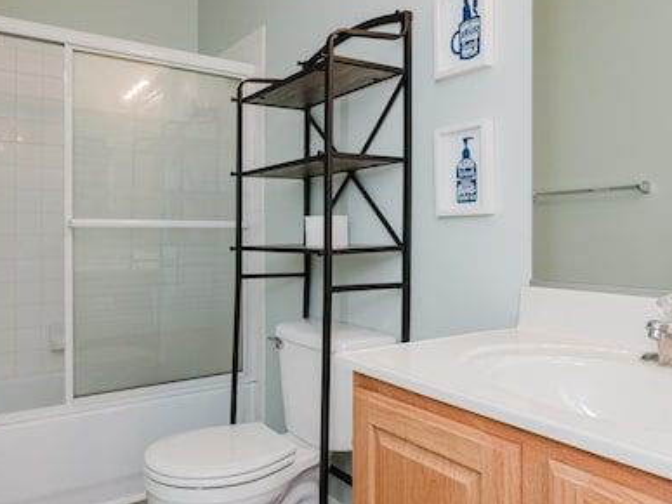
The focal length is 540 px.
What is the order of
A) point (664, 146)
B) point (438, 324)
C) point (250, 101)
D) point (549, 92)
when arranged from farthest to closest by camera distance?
point (250, 101), point (438, 324), point (549, 92), point (664, 146)

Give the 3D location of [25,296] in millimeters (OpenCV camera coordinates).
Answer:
(-1545, 217, 2688)

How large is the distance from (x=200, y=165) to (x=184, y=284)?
1.78 feet

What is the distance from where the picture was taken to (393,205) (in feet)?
5.70

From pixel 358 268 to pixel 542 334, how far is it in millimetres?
756

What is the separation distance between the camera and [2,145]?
8.64ft

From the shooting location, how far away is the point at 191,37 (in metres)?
3.18

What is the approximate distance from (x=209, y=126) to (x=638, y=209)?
1846 millimetres

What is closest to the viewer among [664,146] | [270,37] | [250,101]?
[664,146]

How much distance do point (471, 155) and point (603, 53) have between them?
39 cm

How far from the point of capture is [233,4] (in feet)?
9.09

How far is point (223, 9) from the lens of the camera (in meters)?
2.88

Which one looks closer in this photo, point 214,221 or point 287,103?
point 287,103

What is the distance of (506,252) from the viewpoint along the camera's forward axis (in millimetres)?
1413

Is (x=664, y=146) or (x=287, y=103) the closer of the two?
(x=664, y=146)

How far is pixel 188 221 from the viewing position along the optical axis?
95.0 inches

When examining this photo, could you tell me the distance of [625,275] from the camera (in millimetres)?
1210

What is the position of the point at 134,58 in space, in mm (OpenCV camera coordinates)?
(-837, -807, 2216)

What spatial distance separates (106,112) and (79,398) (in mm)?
1164

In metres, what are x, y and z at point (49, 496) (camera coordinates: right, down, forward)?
(-1.05, 0.90, 2.01)

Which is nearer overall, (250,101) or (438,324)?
(438,324)

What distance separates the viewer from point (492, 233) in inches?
56.7

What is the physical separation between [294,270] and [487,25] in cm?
128
